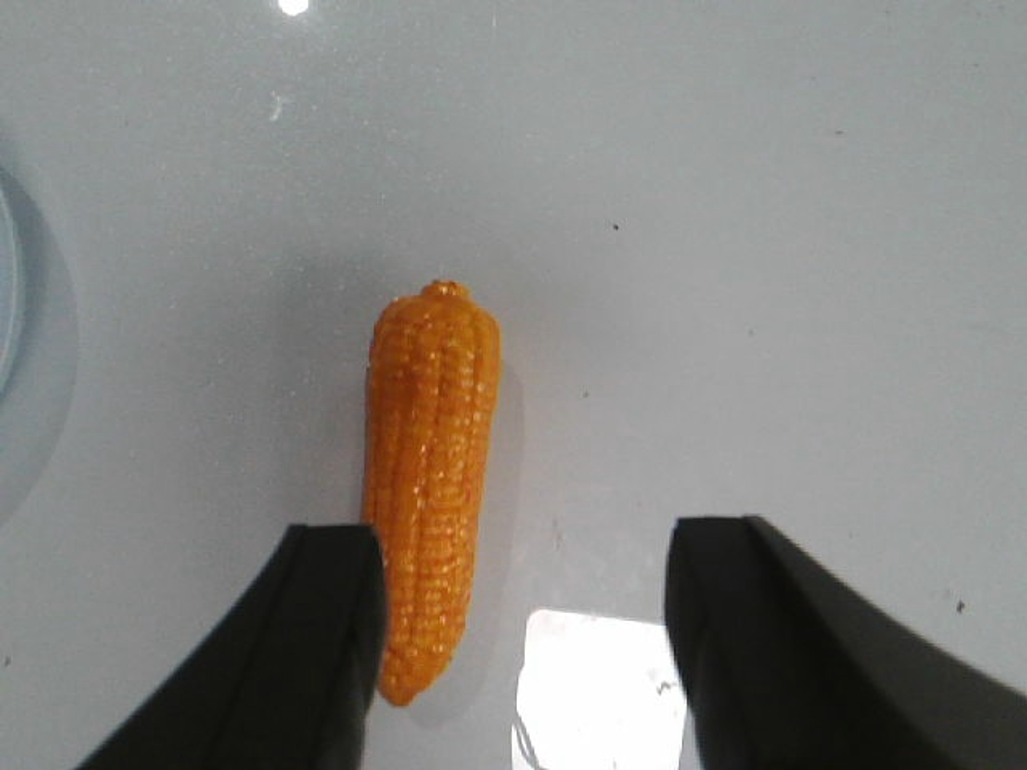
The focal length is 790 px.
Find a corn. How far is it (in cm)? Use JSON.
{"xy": [434, 372], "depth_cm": 24.8}
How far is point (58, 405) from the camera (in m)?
0.29
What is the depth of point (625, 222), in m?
0.30
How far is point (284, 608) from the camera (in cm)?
9.2
